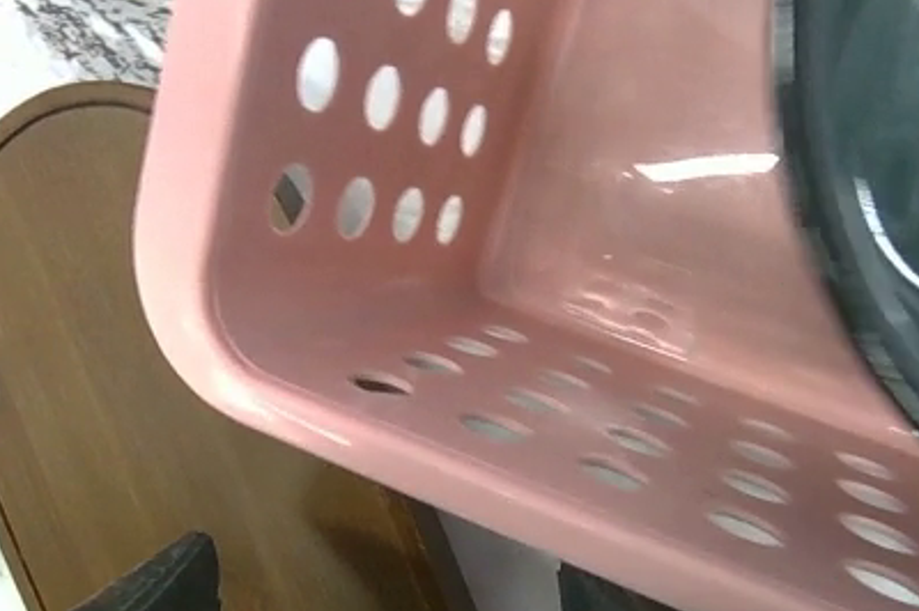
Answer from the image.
the pink basket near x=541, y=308 less than 8cm from the end effector fingertips
Return a boolean. Answer: True
